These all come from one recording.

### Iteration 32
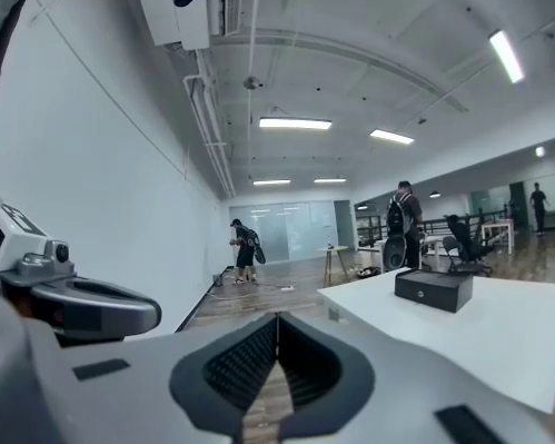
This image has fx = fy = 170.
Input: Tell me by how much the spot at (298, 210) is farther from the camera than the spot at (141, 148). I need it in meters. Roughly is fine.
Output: 4.2 metres.
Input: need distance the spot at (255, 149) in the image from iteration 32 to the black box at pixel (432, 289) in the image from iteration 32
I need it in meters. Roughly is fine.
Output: 5.1 metres.
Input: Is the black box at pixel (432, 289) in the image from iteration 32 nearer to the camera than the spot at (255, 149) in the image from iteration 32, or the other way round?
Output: The black box at pixel (432, 289) in the image from iteration 32.

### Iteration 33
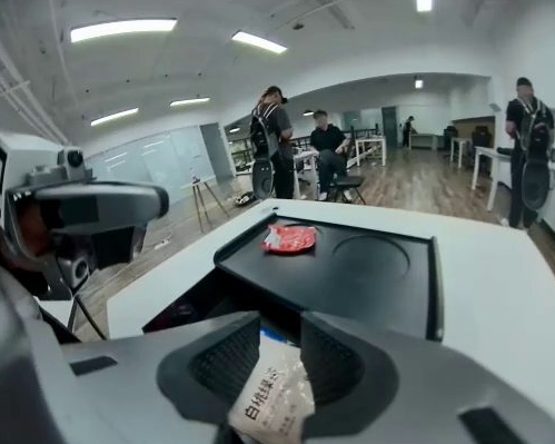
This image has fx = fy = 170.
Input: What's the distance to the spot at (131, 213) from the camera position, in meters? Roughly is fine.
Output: 0.1 metres.
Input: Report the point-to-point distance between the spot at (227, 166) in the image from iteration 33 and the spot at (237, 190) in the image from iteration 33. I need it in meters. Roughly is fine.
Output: 2.4 metres.
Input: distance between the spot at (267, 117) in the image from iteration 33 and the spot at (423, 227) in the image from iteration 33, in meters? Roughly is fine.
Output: 1.7 metres.

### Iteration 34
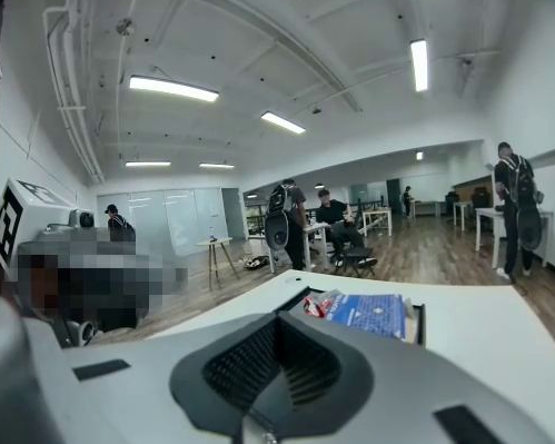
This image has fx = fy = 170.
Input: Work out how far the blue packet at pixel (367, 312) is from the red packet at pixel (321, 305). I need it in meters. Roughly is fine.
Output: 0.1 metres.
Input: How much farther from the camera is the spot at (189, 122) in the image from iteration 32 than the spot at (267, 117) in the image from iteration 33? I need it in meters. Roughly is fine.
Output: 1.0 metres.
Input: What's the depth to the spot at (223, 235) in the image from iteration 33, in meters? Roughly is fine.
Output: 0.5 metres.
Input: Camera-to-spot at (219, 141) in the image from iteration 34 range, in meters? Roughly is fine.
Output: 5.2 metres.
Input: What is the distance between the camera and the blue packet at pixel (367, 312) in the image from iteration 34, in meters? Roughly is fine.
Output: 0.2 metres.
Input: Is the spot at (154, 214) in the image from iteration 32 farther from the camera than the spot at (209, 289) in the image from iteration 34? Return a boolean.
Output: False
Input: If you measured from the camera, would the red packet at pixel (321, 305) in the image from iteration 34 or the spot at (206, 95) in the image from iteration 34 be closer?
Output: The red packet at pixel (321, 305) in the image from iteration 34.
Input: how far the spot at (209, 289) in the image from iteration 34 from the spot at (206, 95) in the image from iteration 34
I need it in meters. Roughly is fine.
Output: 2.9 metres.
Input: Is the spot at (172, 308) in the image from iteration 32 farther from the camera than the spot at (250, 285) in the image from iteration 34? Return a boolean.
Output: False
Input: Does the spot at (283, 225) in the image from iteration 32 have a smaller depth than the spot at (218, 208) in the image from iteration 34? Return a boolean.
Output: True
